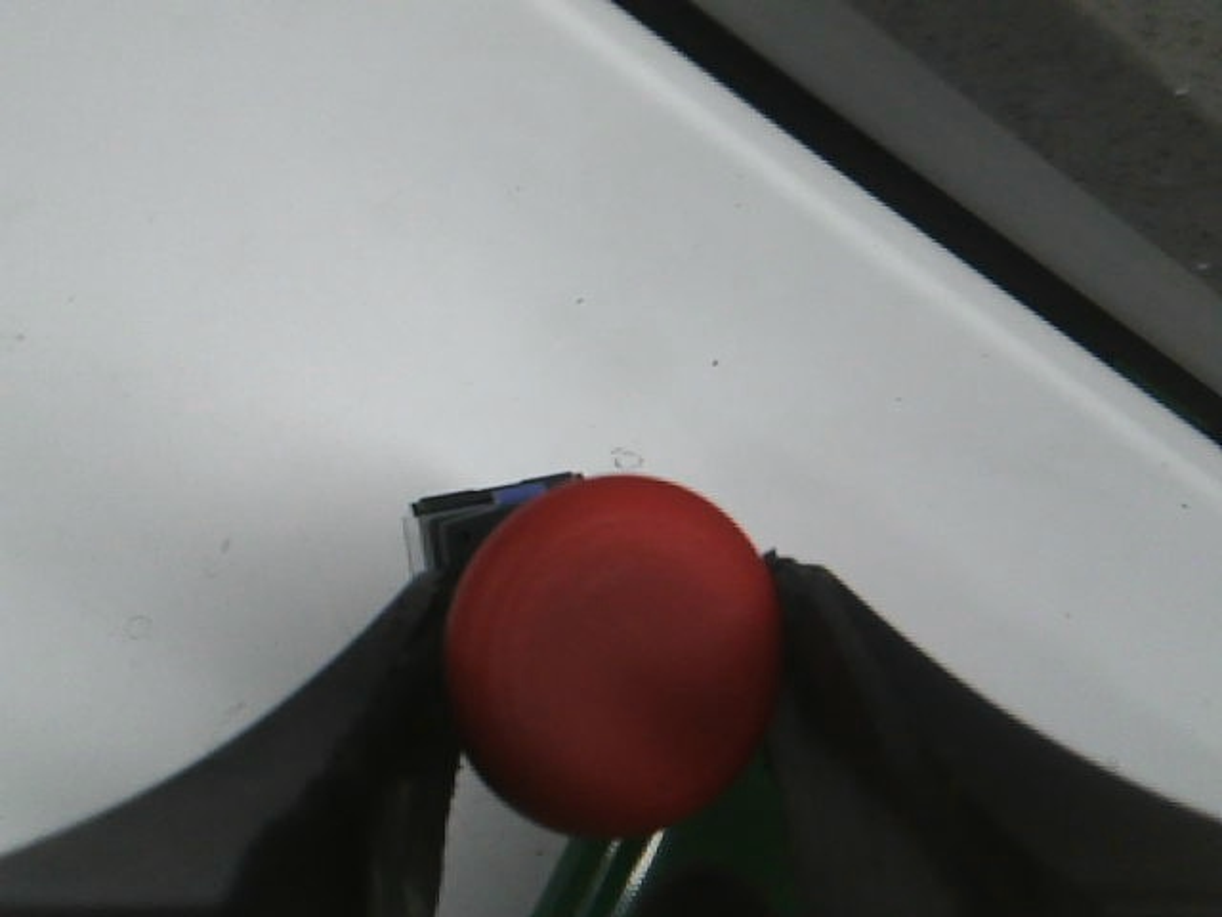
the red button width across: 3.8 cm
